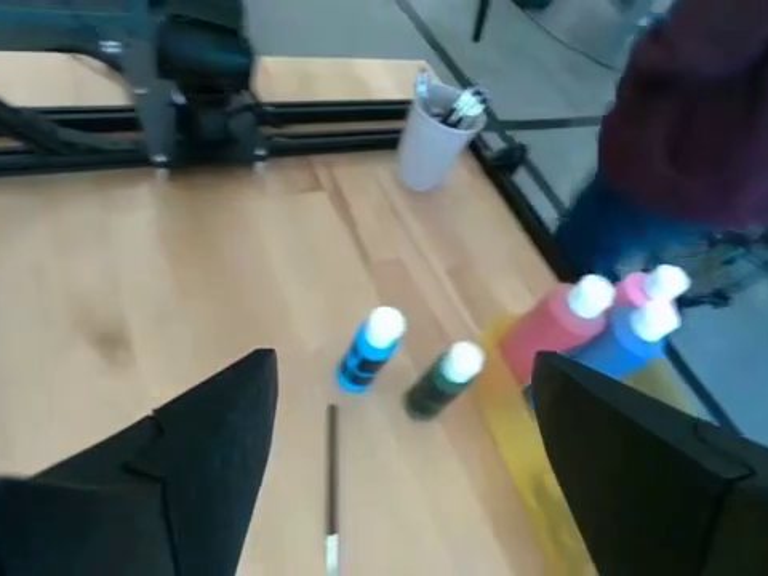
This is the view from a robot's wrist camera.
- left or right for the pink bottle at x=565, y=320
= right
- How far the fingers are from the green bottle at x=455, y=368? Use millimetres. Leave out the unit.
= 304
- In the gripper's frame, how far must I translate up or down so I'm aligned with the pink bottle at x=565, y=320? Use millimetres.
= down by 112
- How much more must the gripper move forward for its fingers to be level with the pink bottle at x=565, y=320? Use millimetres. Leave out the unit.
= 273
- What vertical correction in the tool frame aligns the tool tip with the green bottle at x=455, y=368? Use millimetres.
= down by 146
